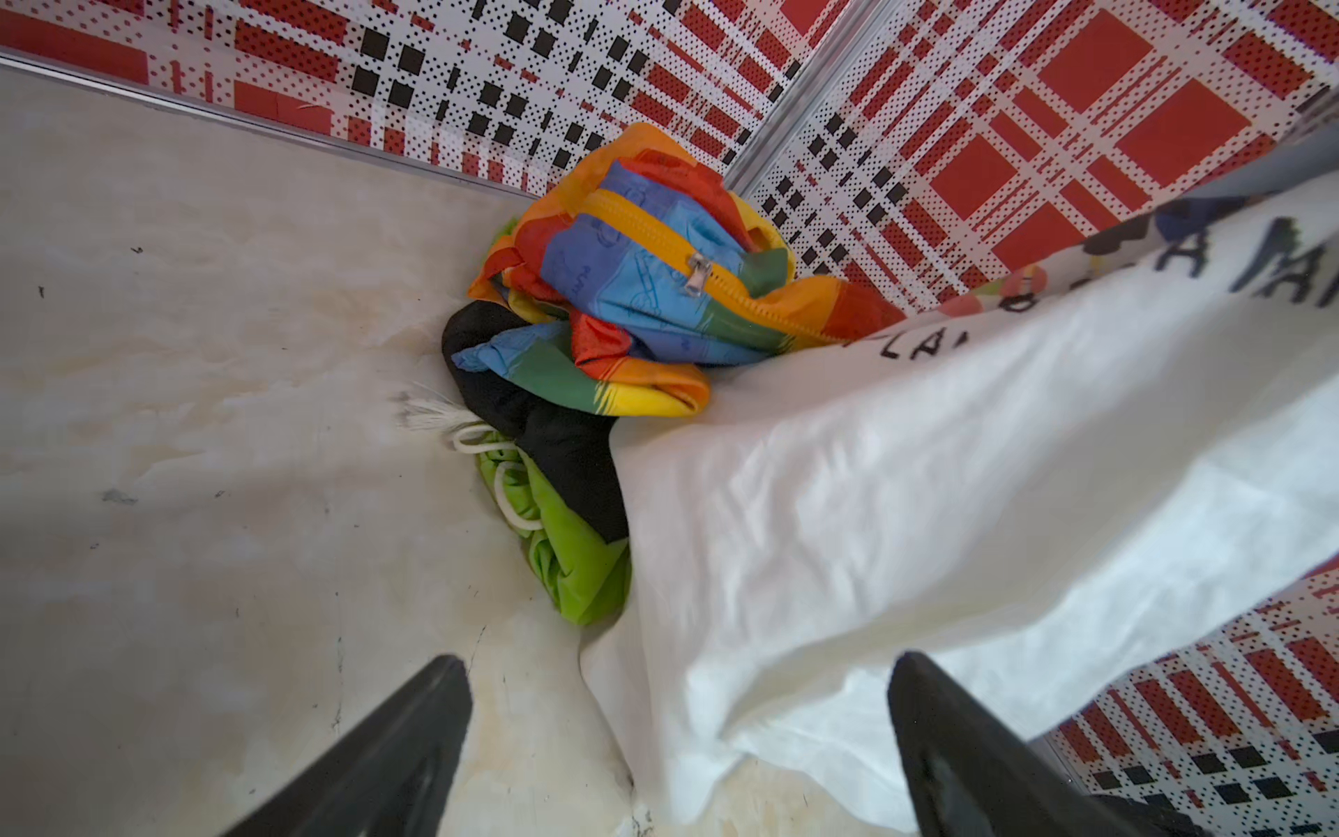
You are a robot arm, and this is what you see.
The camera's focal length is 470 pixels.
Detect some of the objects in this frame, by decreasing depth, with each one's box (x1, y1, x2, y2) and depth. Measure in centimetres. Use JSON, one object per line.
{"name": "black cloth", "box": [442, 301, 628, 542], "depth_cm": 30.0}
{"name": "green drawstring bag", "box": [476, 445, 631, 625], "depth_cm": 29.3}

